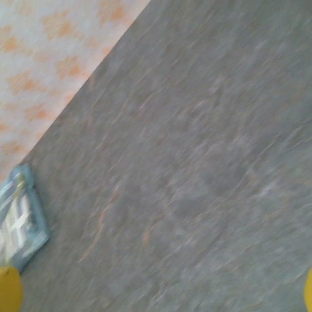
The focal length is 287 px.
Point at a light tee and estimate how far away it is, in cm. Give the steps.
Location: (18, 218)
Edges: (9, 174), (26, 264)
Apparent size = √((26 - 9)² + (264 - 174)²) = 92 px
True size ≈ 22.3 cm
Depth = focal length · true size / apparent size = 287 · 22.3 / 92 = 69.6 cm
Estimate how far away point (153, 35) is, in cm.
46.7
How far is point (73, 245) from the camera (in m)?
0.572
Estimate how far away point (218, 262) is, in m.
0.366
